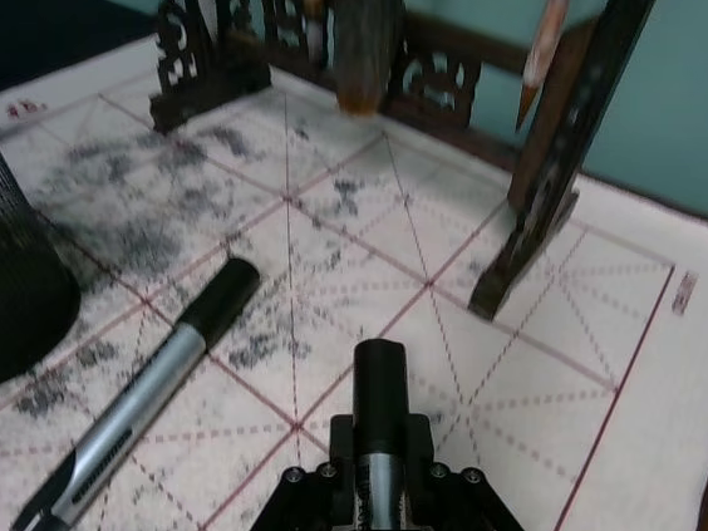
How far into the scene is the spot at x=161, y=522, counting from the camera? Reply in plain English.
Answer: I'd say 17.3 cm.
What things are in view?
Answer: A gripper holding a pen, another pen, a gridded sheet, a carved wooden stand with hanging brushes, and part of a dark object at the left edge.
I wonder if the spot at x=394, y=133 is further away from the camera than the spot at x=1, y=289. True or false?
Answer: True.
Pick the nearer of the spot at x=314, y=526 and the marker @ x=382, y=382. Reply in plain English.
Answer: The spot at x=314, y=526, I think.
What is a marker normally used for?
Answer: Writing or drawing
Please compute the straight-line distance between the marker @ x=382, y=382 and the spot at x=161, y=522. Reply in plain English.
Answer: About 9.6 cm.
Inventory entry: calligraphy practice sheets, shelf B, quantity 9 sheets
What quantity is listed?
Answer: 9 sheets
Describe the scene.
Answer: A black gripper holds a dark-capped pen over a white practice sheet with red grid lines and dark ink smudges. Another pen in silver and black lies on the sheet. Behind it is a dark, carved wooden stand with brushes hanging from it, against a blue-green background.
